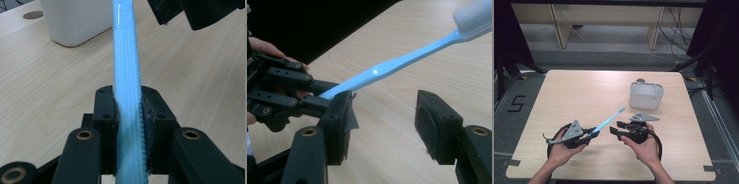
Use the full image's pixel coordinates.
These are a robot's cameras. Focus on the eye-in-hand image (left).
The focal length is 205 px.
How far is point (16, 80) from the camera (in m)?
0.273
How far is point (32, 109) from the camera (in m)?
0.231
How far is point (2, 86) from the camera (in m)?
0.264
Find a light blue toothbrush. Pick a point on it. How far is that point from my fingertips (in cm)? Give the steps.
Where the fingertips would meet: pixel (126, 101), depth ≈ 11.4 cm
Light blue toothbrush: pixel (126, 92), depth ≈ 8.1 cm
Forward = object depth − fingertip depth = 8.1 − 11.4 = -3.3 cm
Right of the fingertips ≈ -0.3 cm
Down from the fingertips ≈ -0.6 cm
Distance = √(forward² + right² + down²) = √((-3.3)² + (-0.3)² + (-0.6)²) = 3.4 cm
